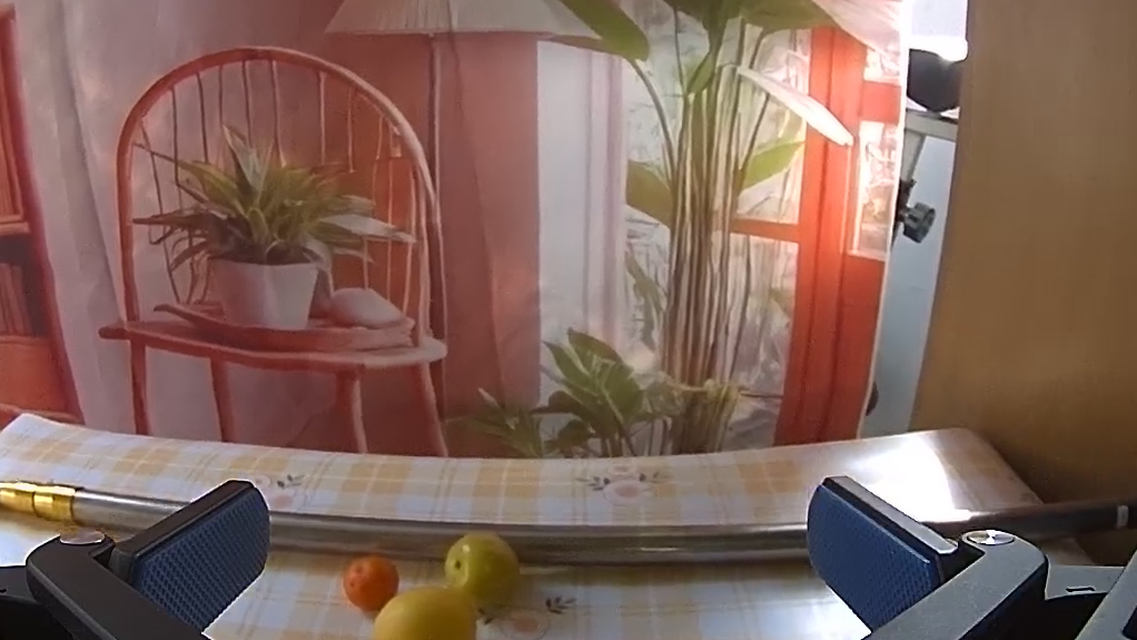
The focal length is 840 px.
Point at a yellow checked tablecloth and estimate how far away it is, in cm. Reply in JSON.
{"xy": [665, 638], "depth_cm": 47.6}
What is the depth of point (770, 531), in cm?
53.1
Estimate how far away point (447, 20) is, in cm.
82.1
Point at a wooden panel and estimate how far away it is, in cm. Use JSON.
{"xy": [1110, 69], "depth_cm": 53.2}
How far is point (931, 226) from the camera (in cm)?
105.8
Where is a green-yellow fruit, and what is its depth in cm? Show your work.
Position in the image: (483, 569)
Edges: (456, 541), (513, 600)
Span in the image = √((513 - 456)² + (600 - 541)²) = 82 px
Physical span ≈ 5.2 cm
Depth = focal length · physical span / span in the image = 840 · 5.2 / 82 = 53.3 cm
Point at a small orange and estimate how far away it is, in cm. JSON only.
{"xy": [369, 580], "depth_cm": 49.4}
